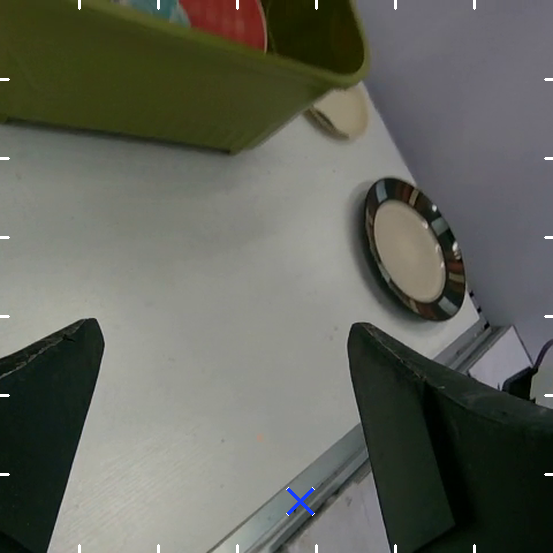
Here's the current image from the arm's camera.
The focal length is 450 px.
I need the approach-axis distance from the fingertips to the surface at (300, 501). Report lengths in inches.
1.1

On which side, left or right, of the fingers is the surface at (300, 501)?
right

